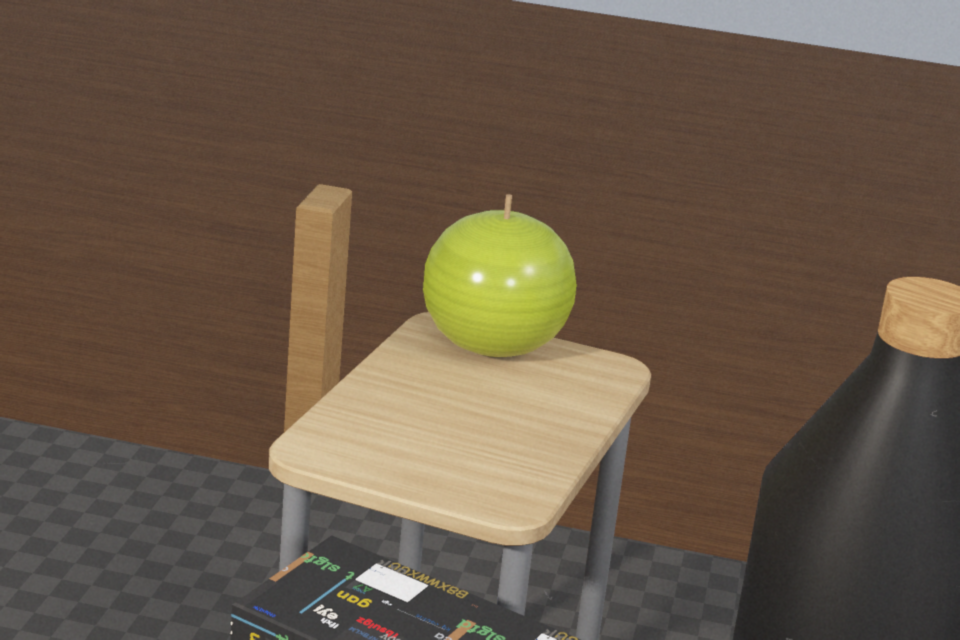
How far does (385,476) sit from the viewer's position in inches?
25.94

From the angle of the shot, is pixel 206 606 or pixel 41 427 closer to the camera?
pixel 206 606

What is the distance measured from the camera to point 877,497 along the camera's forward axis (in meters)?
0.58

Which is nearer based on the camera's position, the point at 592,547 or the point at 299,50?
the point at 592,547

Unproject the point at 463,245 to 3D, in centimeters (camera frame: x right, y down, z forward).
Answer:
(-0.7, -3.1, 73.4)

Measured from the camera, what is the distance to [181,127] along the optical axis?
3667 mm

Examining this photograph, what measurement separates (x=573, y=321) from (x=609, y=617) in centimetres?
201.6

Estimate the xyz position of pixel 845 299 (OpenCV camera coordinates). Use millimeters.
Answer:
(650, -36, 3162)

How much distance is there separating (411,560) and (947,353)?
326mm

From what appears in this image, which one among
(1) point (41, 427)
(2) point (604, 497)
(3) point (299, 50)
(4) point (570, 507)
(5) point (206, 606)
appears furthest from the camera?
(3) point (299, 50)

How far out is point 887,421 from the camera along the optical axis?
0.59 meters

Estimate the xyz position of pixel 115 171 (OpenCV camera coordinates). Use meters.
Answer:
(-0.697, -0.284, 3.400)

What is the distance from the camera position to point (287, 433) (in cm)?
68.2

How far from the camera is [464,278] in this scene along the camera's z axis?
0.73 m

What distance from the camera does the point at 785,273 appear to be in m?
3.25

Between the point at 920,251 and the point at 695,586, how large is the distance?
2545 millimetres

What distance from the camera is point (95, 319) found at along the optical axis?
2798mm

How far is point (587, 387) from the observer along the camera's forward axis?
0.74 meters

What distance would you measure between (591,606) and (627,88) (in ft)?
11.48

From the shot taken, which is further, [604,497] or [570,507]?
[570,507]

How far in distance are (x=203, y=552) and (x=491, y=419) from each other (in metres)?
0.32

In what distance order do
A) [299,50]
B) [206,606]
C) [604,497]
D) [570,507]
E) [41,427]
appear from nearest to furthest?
[604,497], [206,606], [41,427], [570,507], [299,50]

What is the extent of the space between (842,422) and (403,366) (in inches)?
8.38
